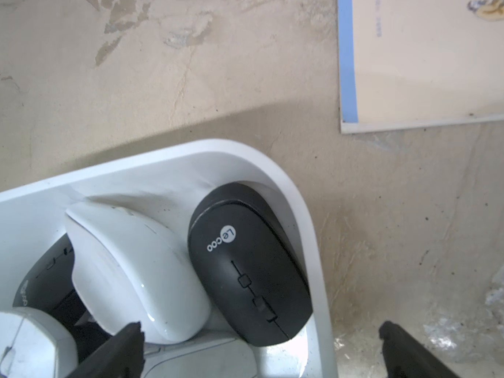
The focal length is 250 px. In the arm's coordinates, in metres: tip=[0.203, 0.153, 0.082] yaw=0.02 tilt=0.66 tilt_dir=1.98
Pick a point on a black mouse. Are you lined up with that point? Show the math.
Black mouse: pixel (248, 269)
Going straight down, the gripper lands at: (286, 307)
Gap right in the image ≈ -0.021 m
Gap up in the image ≈ 0.019 m
Image right, in the arm's axes = (cos(yaw), sin(yaw)) = (cos(0.02), sin(0.02)) = (1.000, 0.020)
Image up, in the arm's axes = (-sin(yaw), cos(yaw)) = (-0.020, 1.000)
Move = gap right × image right + gap up × image up = -0.021 × (1.000, 0.020) + 0.019 × (-0.020, 1.000) = (-0.021, 0.019) m
Target = tip + move = (0.203, 0.153) + (-0.021, 0.019) = (0.182, 0.172) m
Distance to move = √((-0.021)² + 0.019²) = 0.028 m
Lined up (within 0.02 m)? 0.028 ≥ 0.02, so no
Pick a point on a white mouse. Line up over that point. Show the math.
White mouse: pixel (136, 281)
Going straight down, the gripper lands at: (286, 307)
Gap right in the image ≈ -0.073 m
Gap up in the image ≈ 0.014 m
Image right, in the arm's axes = (cos(yaw), sin(yaw)) = (cos(0.02), sin(0.02)) = (1.000, 0.020)
Image up, in the arm's axes = (-sin(yaw), cos(yaw)) = (-0.020, 1.000)
Move = gap right × image right + gap up × image up = -0.073 × (1.000, 0.020) + 0.014 × (-0.020, 1.000) = (-0.073, 0.013) m
Target = tip + move = (0.203, 0.153) + (-0.073, 0.013) = (0.130, 0.166) m
Distance to move = √((-0.073)² + 0.013²) = 0.074 m
Lined up before moving (within 0.02 m)? 0.074 ≥ 0.02, so no
